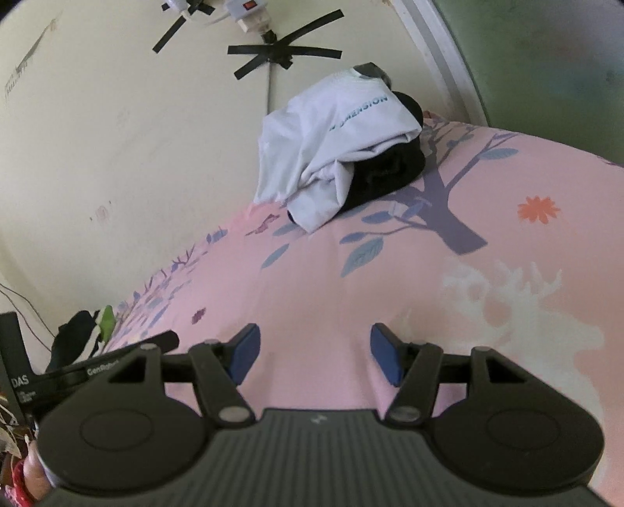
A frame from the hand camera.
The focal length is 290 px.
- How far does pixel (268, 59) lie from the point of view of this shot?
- About 0.421 metres from the camera.
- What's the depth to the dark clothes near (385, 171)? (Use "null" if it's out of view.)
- Its depth is about 0.285 metres.
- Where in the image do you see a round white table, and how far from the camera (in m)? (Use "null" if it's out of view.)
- null
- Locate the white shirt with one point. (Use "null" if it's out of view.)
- (332, 129)
